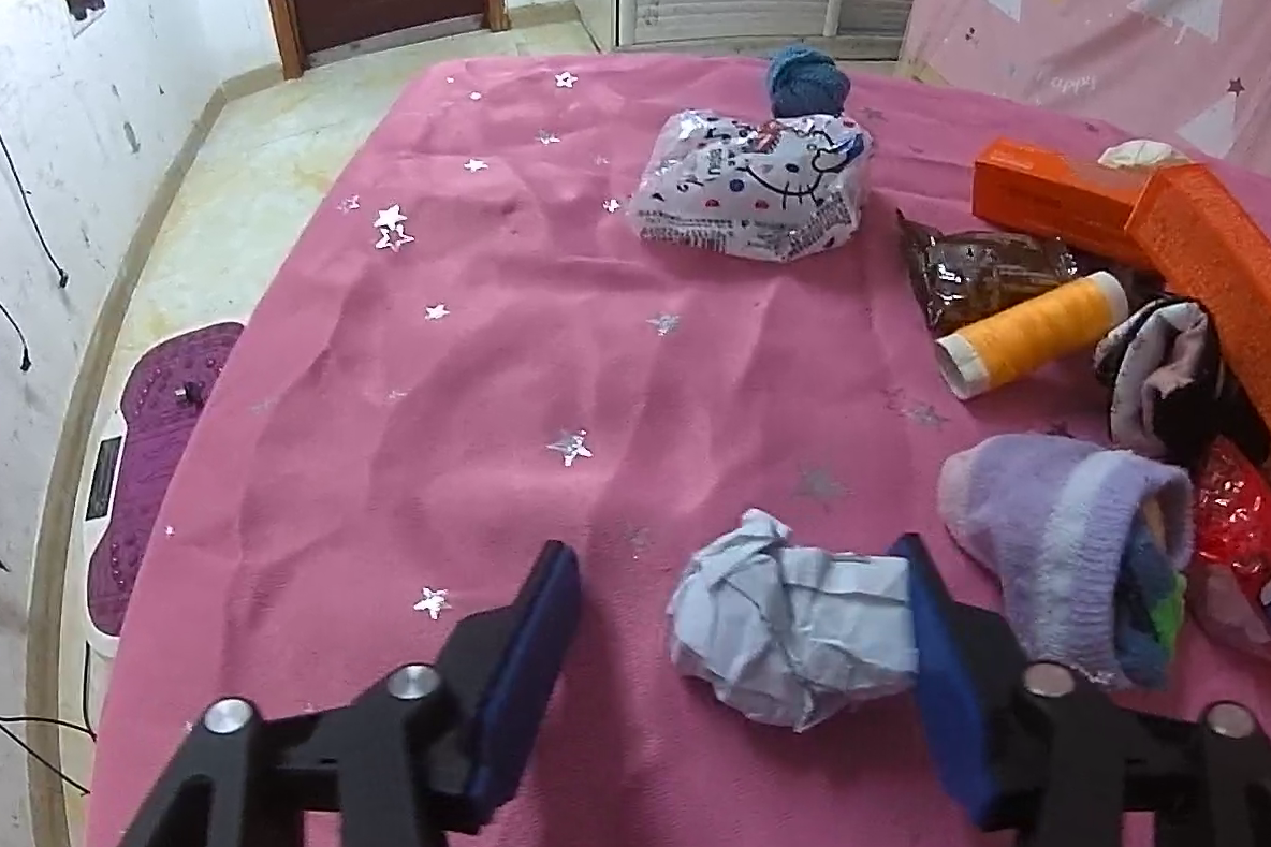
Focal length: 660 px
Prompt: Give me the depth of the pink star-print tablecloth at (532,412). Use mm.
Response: 147

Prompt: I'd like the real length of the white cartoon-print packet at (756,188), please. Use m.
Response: 0.07

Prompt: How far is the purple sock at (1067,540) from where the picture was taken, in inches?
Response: 4

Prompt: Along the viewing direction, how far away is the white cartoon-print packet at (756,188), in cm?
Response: 18

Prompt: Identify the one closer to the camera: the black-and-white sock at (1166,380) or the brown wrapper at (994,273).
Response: black-and-white sock

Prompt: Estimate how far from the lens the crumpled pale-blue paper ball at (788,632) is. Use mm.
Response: 99

